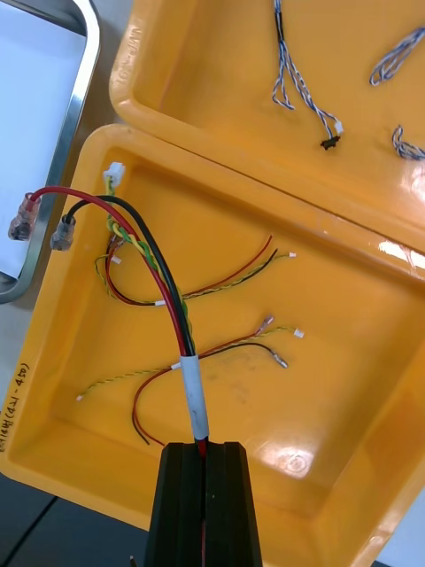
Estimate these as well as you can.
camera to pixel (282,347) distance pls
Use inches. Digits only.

12.9

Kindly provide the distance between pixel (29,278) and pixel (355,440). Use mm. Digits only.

345

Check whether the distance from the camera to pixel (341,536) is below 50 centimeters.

Yes.

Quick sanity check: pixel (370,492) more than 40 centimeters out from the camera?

No.

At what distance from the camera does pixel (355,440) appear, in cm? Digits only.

34.7

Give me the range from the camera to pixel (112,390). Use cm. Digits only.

34.8

